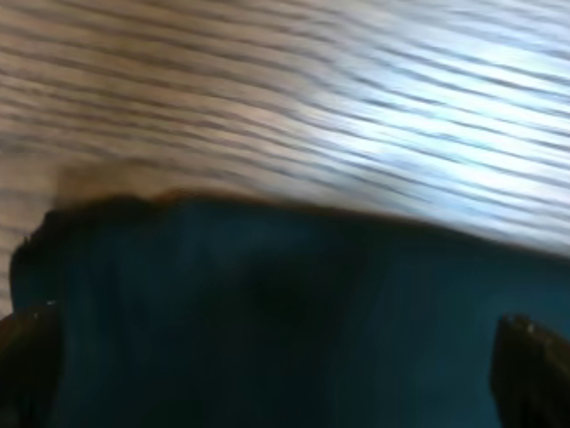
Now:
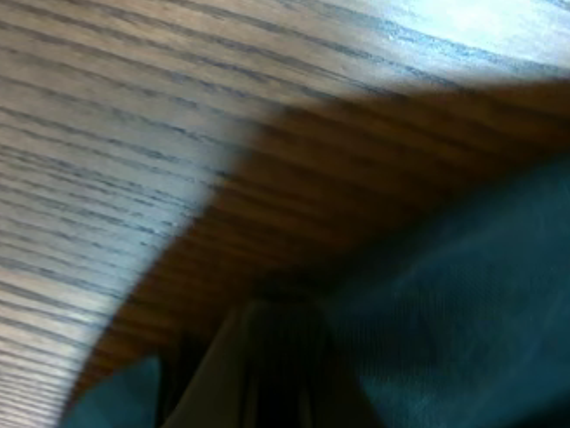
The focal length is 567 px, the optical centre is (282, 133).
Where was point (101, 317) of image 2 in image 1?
out of view
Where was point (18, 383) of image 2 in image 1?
out of view
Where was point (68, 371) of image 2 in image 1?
out of view
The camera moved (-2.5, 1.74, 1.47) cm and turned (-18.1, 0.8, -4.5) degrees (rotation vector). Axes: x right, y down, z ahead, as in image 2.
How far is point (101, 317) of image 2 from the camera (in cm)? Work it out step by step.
In image 1: out of view, so can't triangulate
Depth ≈ 17.7 cm
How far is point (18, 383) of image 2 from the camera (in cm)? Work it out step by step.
In image 1: out of view, so can't triangulate
Depth ≈ 18.8 cm
